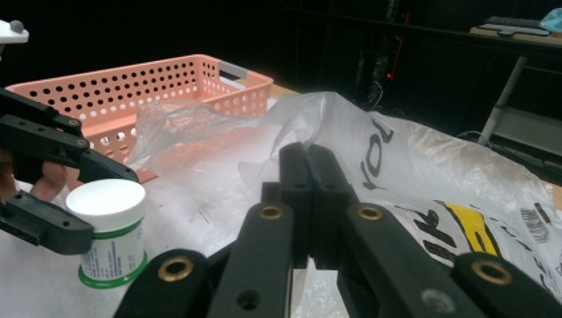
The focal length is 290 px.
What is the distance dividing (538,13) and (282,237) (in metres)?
1.904

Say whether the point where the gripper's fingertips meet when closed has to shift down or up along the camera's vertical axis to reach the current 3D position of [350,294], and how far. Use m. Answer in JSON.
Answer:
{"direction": "down", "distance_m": 0.028}

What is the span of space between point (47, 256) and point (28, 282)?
2.6cm

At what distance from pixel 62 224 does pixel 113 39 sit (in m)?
1.215

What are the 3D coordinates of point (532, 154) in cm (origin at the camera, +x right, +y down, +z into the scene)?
(119.9, -2.1, 136.2)

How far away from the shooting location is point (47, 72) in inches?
39.34

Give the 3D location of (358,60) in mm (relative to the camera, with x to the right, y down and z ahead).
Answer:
(456, -576, 1679)

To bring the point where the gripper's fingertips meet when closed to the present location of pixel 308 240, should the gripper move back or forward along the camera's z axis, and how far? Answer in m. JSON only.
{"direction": "back", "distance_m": 0.030}

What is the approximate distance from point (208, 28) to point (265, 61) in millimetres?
331

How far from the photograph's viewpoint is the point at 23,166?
199 mm

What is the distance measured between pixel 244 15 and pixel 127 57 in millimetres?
611

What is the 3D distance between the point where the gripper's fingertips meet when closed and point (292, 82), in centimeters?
151.5

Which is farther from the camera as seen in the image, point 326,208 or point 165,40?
point 165,40

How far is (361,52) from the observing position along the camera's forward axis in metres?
1.733

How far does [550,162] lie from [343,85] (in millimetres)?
1120

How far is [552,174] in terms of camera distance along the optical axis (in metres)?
1.492

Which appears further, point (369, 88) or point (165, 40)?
point (369, 88)

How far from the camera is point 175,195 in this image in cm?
32.6

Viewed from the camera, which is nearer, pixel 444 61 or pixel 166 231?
pixel 166 231

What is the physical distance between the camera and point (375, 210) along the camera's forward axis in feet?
0.243

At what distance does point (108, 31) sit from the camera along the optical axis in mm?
1086

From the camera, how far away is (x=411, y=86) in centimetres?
177.3

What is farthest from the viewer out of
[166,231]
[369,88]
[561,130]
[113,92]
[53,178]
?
[369,88]

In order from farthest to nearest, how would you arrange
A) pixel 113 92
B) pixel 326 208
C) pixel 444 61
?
pixel 444 61 > pixel 113 92 > pixel 326 208

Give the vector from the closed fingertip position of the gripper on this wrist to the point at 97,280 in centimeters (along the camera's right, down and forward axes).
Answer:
(-11.6, 6.4, 5.5)

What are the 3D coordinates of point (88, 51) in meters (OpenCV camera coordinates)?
(-0.714, -0.401, 1.062)

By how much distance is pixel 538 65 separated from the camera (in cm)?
122.2
